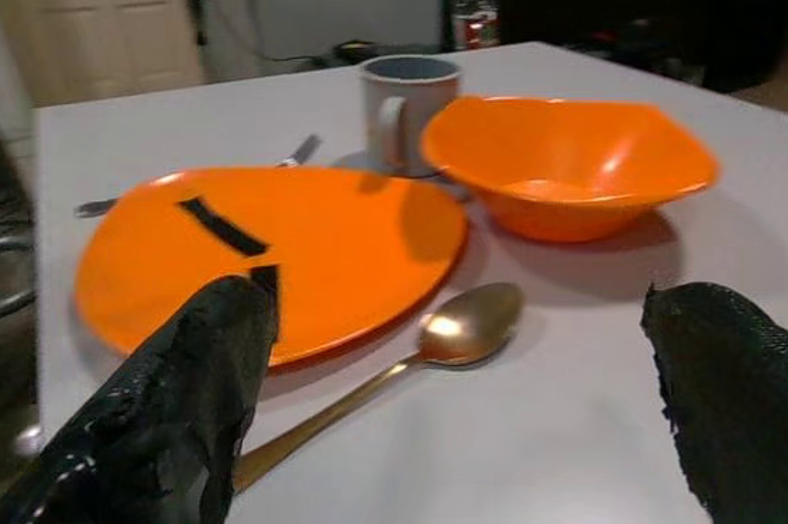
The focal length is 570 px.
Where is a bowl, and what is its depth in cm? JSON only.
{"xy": [565, 171], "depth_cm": 43.9}
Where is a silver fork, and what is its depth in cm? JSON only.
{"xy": [92, 209], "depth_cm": 41.4}
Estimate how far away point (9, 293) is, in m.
0.789
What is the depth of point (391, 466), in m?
0.236
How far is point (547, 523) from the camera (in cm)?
21.6
